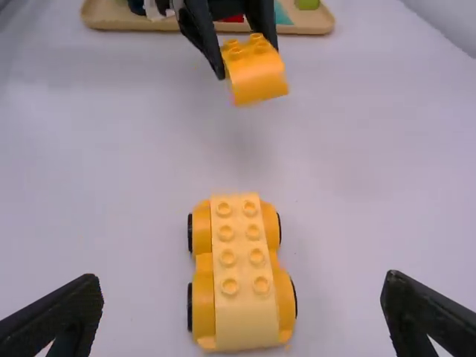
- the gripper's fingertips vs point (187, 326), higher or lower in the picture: higher
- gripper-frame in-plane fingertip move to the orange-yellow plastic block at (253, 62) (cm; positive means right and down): 0.7, -6.1
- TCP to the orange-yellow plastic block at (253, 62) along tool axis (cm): 11.2
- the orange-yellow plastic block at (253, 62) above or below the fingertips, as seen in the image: above
